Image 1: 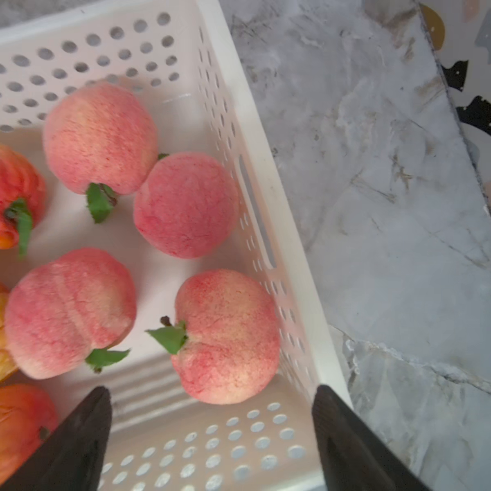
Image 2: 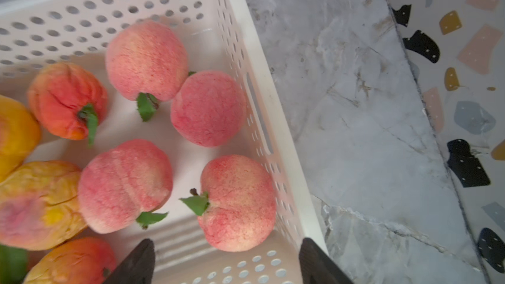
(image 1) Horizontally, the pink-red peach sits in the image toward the left.
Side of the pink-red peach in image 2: left.
